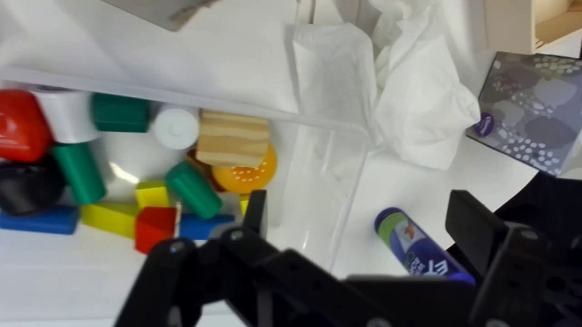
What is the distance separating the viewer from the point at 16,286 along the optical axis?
1.191 ft

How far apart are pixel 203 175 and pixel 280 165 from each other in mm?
91

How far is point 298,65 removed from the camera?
1.146 feet

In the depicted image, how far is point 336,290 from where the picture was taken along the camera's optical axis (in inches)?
3.21

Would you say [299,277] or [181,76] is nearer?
[299,277]

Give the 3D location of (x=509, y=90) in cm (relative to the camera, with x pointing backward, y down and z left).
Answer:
(-39.0, -8.7, -25.2)

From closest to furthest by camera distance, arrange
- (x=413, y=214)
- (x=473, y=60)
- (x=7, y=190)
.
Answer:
(x=7, y=190) → (x=473, y=60) → (x=413, y=214)

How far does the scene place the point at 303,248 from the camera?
1.468ft

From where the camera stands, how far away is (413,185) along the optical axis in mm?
459

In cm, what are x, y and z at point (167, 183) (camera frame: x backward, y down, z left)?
(-33.0, 1.8, 12.5)

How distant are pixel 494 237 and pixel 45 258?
1.376ft

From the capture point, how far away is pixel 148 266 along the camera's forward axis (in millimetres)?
98

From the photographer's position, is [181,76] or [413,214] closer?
[181,76]

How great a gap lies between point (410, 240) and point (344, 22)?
10.63 inches

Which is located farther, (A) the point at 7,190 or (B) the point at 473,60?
(B) the point at 473,60

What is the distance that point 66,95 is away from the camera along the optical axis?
25.5 cm

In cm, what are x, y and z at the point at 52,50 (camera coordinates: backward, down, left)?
(-28.5, -9.8, 20.6)

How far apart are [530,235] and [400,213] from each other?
0.354 meters

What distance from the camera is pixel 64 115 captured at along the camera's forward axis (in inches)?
10.21

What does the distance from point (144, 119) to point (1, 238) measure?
0.206m

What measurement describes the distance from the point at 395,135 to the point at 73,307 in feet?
1.385

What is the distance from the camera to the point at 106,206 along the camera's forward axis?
13.10 inches

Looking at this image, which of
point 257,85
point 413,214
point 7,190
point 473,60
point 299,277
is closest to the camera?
point 299,277
